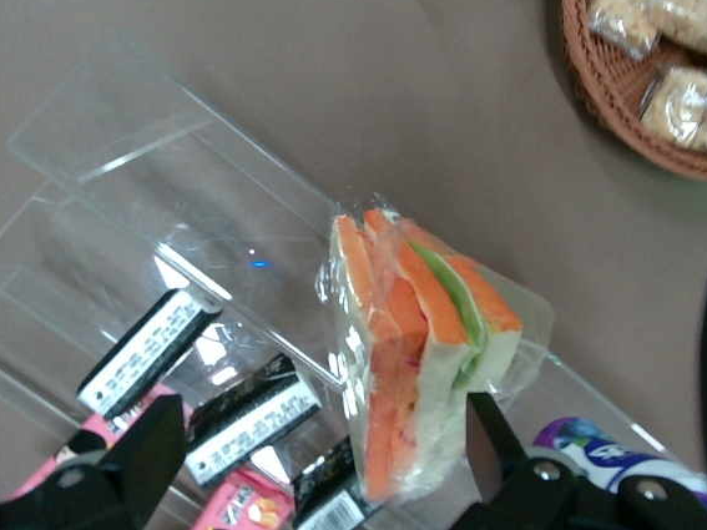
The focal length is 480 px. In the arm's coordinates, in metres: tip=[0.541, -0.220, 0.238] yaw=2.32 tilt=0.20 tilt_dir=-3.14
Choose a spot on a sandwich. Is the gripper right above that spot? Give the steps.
Sandwich: at (419, 356)
Going straight down, the gripper lands at: (310, 302)
Gap right in the image ≈ 0.031 m
Gap up in the image ≈ 0.010 m, ignoring height (the point only appears below the landing spot because of the viewpoint)
Image right, in the arm's axes = (cos(yaw), sin(yaw)) = (cos(2.32), sin(2.32)) = (-0.681, 0.732)
Image up, in the arm's axes = (-sin(yaw), cos(yaw)) = (-0.732, -0.681)
Move = gap right × image right + gap up × image up = 0.031 × (-0.681, 0.732) + 0.010 × (-0.732, -0.681) = (-0.028, 0.016) m
New position = tip + move = (0.541, -0.220) + (-0.028, 0.016) = (0.513, -0.204) m
Distance to move = √((-0.028)² + 0.016²) = 0.032 m
Lined up (within 0.02 m)? 0.032 ≥ 0.02, so no
